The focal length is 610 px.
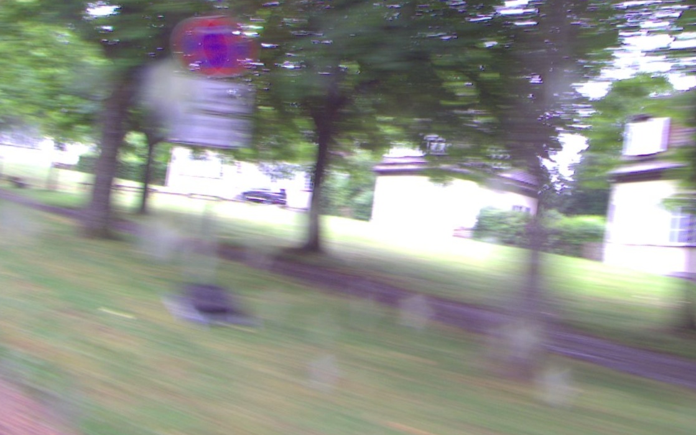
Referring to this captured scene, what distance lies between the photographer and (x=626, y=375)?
551 cm

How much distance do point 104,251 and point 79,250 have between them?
36cm

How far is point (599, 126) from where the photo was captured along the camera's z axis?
44.8ft

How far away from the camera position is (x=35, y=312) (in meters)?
6.35

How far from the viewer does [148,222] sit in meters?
20.1

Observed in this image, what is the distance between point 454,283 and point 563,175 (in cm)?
786

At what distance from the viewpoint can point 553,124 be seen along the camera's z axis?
193 inches

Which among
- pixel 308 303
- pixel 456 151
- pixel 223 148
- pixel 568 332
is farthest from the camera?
pixel 456 151

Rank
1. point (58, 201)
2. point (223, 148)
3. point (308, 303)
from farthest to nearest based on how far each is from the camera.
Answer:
point (58, 201), point (308, 303), point (223, 148)

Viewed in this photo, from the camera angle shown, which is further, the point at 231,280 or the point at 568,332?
the point at 231,280

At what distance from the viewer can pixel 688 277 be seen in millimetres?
8548

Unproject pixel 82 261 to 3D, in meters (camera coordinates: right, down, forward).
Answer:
(-3.76, 0.61, 9.46)

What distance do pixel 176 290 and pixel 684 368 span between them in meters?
6.05

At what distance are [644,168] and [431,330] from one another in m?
21.1

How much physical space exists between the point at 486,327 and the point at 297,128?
41.2 feet

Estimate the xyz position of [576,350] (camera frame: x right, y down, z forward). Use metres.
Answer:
(2.72, 1.52, 6.97)

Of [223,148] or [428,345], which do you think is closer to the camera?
[428,345]

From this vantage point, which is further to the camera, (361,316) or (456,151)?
(456,151)

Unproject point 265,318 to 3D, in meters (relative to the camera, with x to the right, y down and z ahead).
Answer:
(-0.84, 1.02, 6.58)

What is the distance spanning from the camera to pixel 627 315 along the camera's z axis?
1031 cm

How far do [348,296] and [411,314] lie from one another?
143 centimetres

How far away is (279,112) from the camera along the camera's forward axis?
746 inches

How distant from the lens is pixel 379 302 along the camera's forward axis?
895 centimetres
